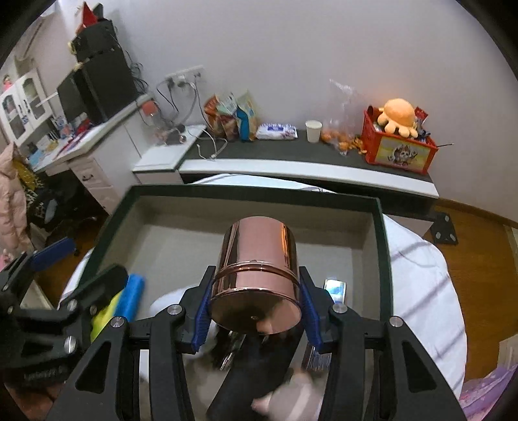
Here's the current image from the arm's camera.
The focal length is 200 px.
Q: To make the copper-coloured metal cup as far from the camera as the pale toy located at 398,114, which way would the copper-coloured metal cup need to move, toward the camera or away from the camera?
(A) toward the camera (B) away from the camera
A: B
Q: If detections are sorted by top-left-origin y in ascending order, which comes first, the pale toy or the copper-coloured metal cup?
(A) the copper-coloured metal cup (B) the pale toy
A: B
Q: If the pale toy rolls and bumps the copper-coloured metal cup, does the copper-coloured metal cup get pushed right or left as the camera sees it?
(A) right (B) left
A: B
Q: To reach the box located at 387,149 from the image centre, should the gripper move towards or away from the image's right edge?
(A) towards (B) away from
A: A
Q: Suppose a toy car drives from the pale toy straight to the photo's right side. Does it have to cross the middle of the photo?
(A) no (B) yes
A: A
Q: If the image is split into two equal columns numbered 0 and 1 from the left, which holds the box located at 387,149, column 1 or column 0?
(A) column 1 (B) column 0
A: A
